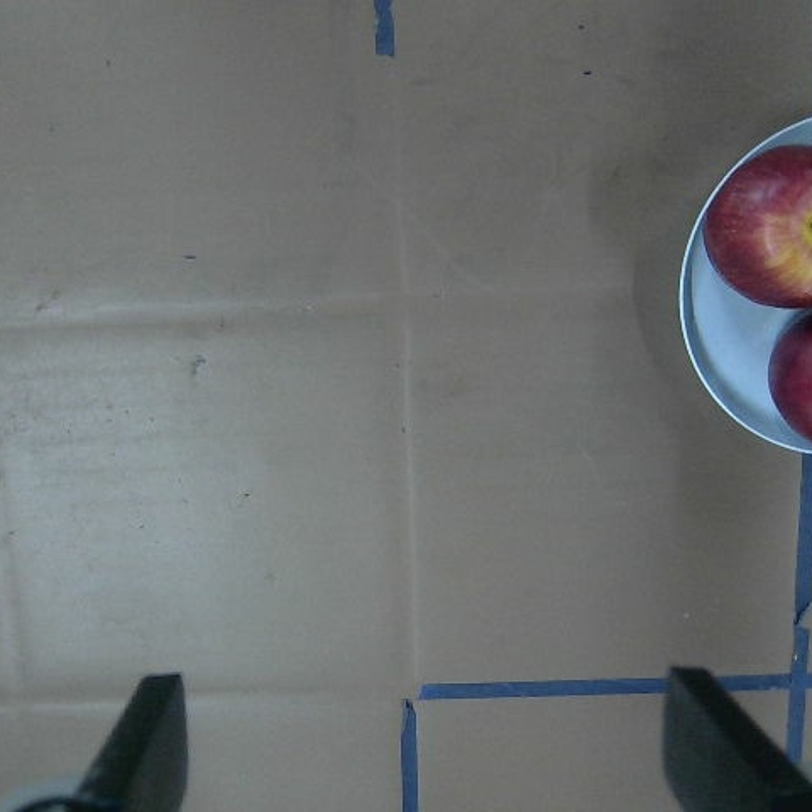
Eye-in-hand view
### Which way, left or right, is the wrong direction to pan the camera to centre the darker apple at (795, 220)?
left

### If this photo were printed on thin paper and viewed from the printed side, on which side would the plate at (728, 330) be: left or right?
right

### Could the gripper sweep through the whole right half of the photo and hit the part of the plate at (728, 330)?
yes

